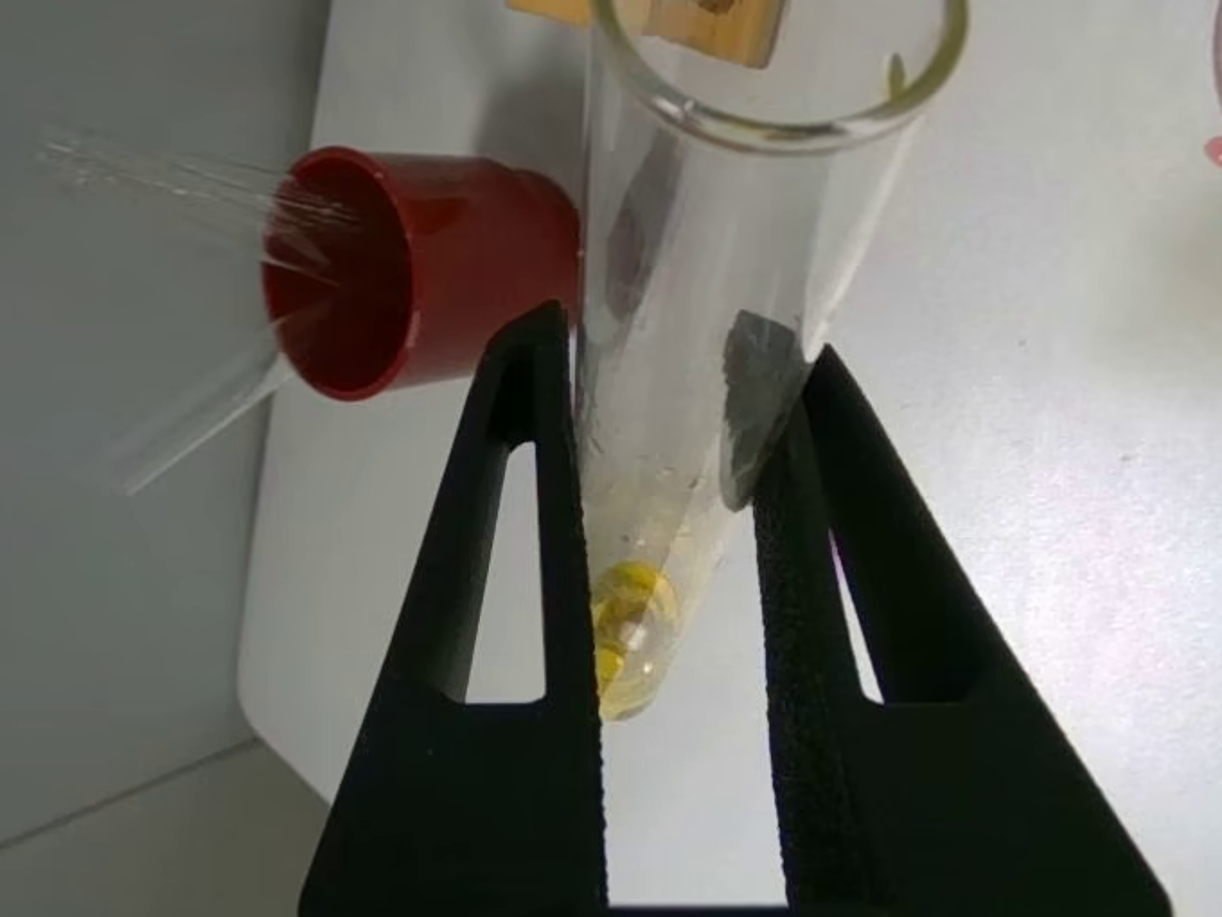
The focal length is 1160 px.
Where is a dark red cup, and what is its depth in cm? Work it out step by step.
Pixel: (421, 245)
Endpoints: (412, 383), (428, 157)
Apparent span = sqrt((428 - 412)**2 + (383 - 157)**2) = 227 px
Actual span ~ 7.4 cm
Depth = focal length * actual span / apparent span = 1160 * 7.4 / 227 = 37.8 cm
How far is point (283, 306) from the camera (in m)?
0.401
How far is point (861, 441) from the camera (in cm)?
10.6
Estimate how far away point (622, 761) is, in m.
0.442
